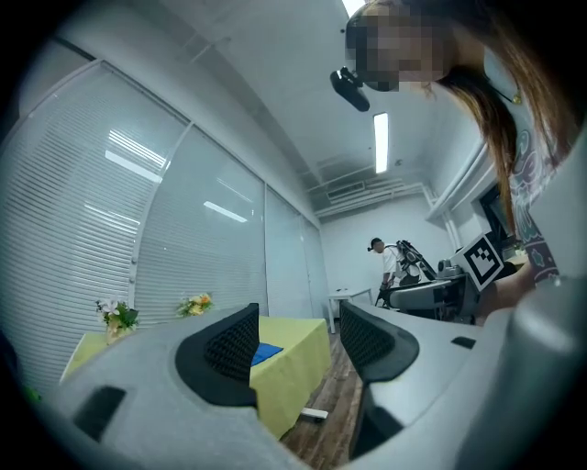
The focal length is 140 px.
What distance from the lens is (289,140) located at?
7.165ft

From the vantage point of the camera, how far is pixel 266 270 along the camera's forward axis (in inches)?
54.82

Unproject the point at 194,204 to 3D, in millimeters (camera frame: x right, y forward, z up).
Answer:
(-728, 850, 226)

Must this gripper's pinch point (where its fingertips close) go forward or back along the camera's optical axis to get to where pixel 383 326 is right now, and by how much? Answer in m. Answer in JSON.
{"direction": "back", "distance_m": 0.056}

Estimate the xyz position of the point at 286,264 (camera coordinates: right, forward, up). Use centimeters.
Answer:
(-12.9, 176.3, -37.7)

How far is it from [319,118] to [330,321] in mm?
3597

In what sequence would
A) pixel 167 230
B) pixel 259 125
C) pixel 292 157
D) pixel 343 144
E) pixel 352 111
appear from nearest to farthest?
1. pixel 167 230
2. pixel 352 111
3. pixel 259 125
4. pixel 343 144
5. pixel 292 157

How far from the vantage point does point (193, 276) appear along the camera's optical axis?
745mm

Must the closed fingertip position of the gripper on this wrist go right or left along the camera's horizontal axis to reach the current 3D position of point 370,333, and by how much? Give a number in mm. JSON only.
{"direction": "right", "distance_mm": 31}

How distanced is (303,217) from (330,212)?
102.9 centimetres

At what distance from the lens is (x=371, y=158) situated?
2533 mm

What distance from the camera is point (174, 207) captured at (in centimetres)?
71.1

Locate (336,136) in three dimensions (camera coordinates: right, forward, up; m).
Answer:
(0.699, 2.097, 1.764)

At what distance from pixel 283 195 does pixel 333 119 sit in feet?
4.925

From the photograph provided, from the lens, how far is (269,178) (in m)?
1.852

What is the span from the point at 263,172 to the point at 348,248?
2.501m

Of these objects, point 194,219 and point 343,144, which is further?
point 343,144

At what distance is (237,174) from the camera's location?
1308 mm

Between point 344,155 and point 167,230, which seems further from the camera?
point 344,155

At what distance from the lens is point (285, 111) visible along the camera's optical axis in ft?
5.439

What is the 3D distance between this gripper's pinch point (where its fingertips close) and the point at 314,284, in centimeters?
243.7

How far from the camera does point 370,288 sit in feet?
8.496

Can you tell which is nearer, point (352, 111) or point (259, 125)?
point (352, 111)

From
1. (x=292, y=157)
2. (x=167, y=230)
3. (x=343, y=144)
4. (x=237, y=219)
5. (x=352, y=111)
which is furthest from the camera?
(x=292, y=157)

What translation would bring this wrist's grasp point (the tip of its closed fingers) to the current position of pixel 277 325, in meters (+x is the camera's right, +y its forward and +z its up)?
(-0.133, 0.695, -0.530)

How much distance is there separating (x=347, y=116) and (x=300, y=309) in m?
3.019

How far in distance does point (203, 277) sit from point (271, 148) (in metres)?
2.267
